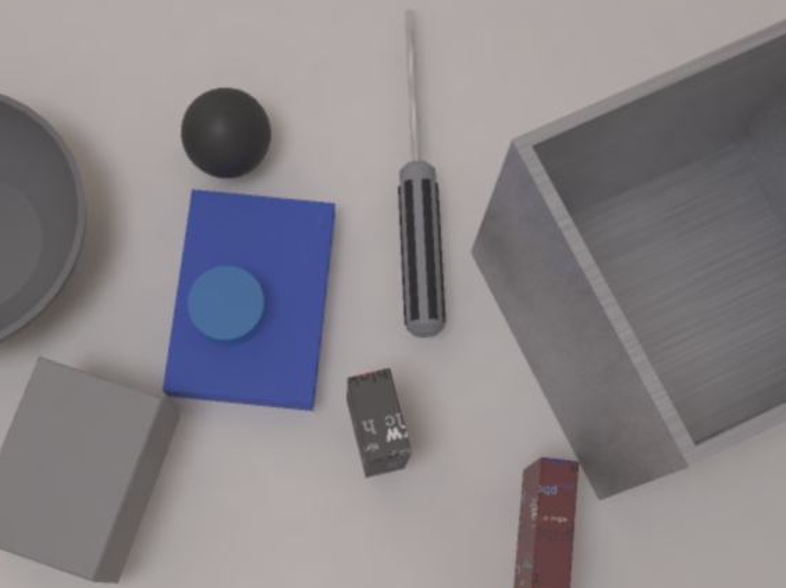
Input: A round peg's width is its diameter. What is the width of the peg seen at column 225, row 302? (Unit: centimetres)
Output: 3.2
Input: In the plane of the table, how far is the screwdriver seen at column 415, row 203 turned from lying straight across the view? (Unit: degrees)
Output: 88
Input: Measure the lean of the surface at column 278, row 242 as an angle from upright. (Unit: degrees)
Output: 90
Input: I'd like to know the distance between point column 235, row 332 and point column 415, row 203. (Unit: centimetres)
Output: 9.8
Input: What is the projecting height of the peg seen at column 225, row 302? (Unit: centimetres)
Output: 1.3
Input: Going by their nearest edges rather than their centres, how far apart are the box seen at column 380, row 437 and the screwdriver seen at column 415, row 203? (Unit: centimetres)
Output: 2.6
